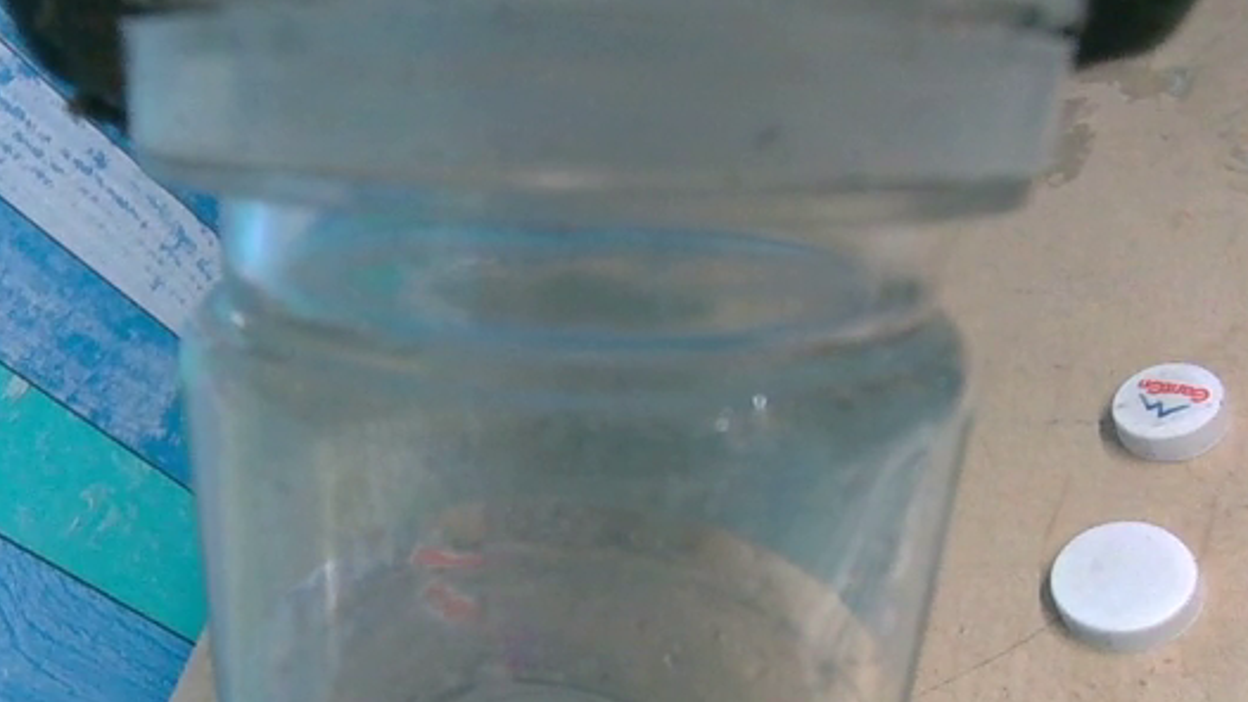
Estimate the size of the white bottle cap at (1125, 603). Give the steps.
Actual size ≈ 4.1 cm
Endpoints: (1125, 522), (1125, 651)
Apparent size = 651 - 522 = 129 px
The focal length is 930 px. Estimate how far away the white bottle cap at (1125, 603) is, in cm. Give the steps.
Distance from the camera = focal length * actual size / apparent size = 930 * 4.1 / 129 = 29.6 cm
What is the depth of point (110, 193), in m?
0.656
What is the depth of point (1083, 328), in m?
0.350
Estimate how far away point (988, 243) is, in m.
0.404
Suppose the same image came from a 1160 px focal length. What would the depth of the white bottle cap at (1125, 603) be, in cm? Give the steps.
Distance from the camera = focal length * actual size / apparent size = 1160 * 4.1 / 129 = 36.9 cm
